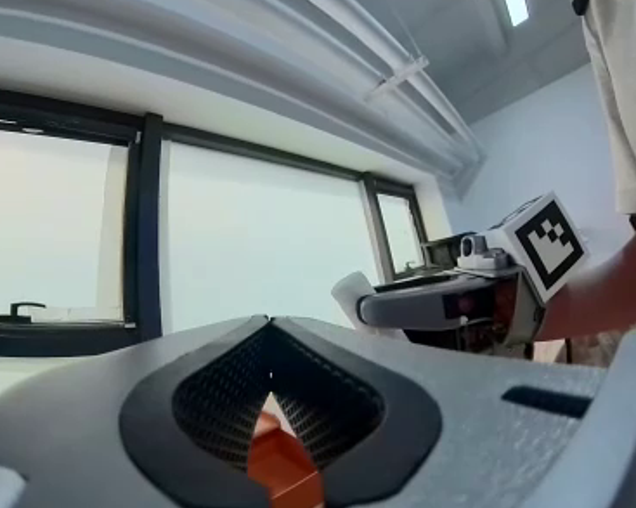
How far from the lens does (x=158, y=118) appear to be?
902 mm

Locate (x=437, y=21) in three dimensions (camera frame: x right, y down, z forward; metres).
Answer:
(1.508, -2.525, 2.170)

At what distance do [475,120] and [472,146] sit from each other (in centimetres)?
103.6

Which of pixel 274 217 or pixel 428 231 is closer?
pixel 274 217

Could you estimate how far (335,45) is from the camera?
3.213 feet

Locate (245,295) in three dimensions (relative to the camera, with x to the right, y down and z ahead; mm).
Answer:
(-337, 204, 1220)

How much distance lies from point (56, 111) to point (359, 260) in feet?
6.477

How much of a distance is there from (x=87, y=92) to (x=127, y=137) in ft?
0.821

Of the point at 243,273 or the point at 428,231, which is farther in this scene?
the point at 428,231

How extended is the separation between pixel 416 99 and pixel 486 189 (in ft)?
7.076

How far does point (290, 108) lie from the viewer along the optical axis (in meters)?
1.178

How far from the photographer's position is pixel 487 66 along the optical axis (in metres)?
2.933

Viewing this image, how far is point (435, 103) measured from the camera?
5.279 ft

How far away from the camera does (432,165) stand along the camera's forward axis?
2.802 metres

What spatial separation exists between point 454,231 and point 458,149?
913mm

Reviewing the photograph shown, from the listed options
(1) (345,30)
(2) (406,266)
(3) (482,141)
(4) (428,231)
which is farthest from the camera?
(3) (482,141)

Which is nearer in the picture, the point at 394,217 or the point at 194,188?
the point at 194,188

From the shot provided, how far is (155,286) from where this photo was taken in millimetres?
837

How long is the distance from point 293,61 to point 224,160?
2.076 feet

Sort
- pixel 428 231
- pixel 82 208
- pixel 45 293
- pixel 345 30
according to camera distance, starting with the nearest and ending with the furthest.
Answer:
1. pixel 45 293
2. pixel 82 208
3. pixel 345 30
4. pixel 428 231

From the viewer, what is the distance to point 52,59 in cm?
42.9

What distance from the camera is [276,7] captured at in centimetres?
71.0

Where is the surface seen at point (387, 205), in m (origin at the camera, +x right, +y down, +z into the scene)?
(0.657, -0.438, 2.424)
